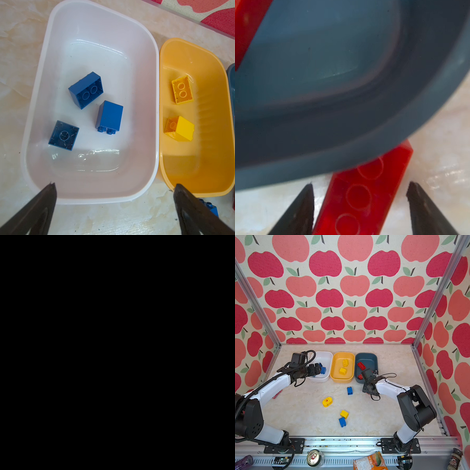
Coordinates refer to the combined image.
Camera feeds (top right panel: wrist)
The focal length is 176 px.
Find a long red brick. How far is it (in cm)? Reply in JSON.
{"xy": [359, 212], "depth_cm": 8.6}
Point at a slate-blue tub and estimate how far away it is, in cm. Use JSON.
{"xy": [461, 56], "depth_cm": 3.6}
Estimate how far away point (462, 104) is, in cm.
10.0
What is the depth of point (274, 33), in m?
0.10
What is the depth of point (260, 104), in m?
0.11
